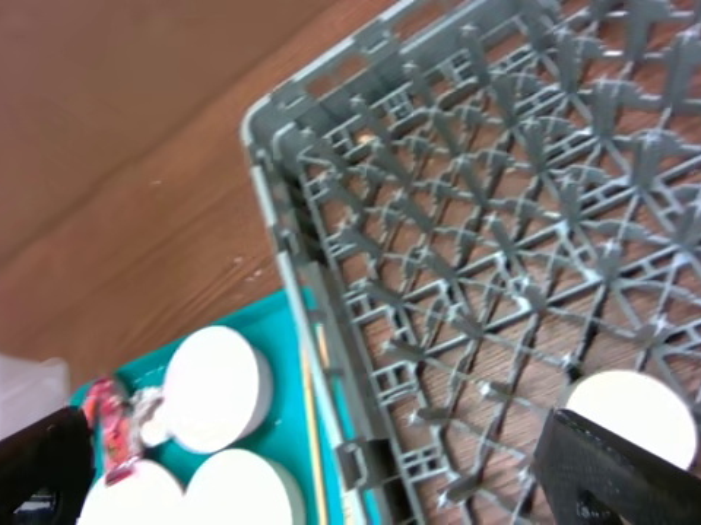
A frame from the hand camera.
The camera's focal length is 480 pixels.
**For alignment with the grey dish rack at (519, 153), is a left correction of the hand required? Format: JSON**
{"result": false}

